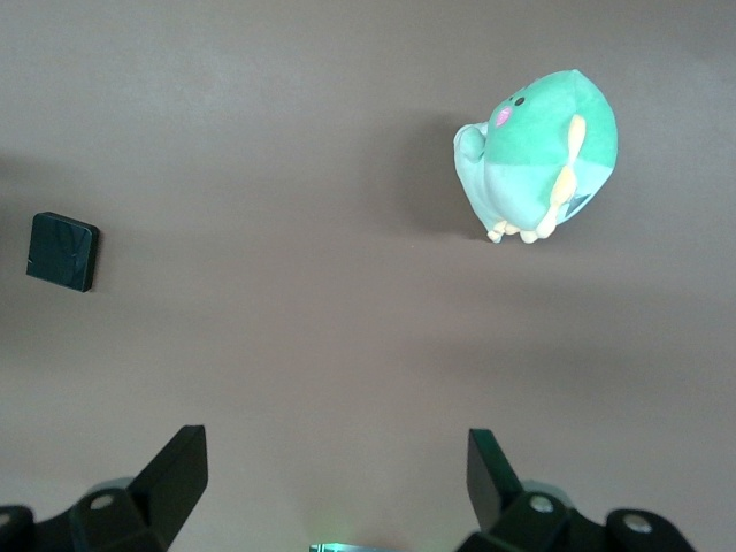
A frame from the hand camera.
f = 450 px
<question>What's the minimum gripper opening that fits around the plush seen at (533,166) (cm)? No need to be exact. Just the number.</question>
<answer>11</answer>
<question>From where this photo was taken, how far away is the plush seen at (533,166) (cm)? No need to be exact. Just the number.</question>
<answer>35</answer>
